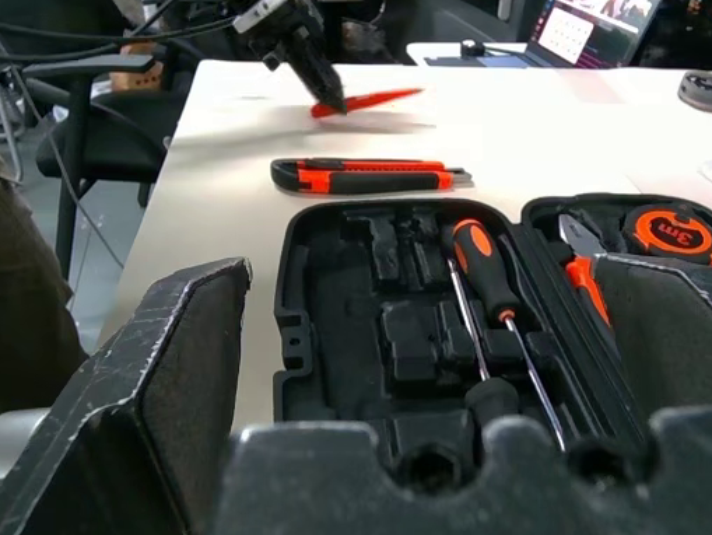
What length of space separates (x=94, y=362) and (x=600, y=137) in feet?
1.78

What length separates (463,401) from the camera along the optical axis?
0.809 feet

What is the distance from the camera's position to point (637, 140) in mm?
518

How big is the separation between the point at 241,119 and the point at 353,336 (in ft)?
0.98

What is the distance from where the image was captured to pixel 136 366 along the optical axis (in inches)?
2.45

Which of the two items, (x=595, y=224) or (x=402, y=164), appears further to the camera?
(x=402, y=164)

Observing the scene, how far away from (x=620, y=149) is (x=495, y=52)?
2.139ft

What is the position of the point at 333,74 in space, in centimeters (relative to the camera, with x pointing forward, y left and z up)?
(48.6, 1.9, 16.9)

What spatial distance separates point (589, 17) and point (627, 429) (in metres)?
0.98

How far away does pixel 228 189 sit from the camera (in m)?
0.41

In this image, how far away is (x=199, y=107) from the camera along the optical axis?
0.53m

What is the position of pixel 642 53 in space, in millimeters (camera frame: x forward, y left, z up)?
(980, -525, 391)

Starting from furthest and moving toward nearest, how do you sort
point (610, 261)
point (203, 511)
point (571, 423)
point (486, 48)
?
point (486, 48) > point (571, 423) > point (610, 261) > point (203, 511)

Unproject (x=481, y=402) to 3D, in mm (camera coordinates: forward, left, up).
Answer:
(232, -53, -57)

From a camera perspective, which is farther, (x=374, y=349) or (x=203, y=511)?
(x=374, y=349)

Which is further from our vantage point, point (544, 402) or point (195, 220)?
point (195, 220)

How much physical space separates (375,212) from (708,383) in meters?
0.29

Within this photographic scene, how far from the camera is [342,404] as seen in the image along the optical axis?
0.24 metres

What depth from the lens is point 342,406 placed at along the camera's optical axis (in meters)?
0.24

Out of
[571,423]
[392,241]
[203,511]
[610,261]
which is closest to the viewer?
[203,511]

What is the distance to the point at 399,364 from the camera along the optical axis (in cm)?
25.1

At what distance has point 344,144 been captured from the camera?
470 mm

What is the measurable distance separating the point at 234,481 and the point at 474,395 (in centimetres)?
20.2
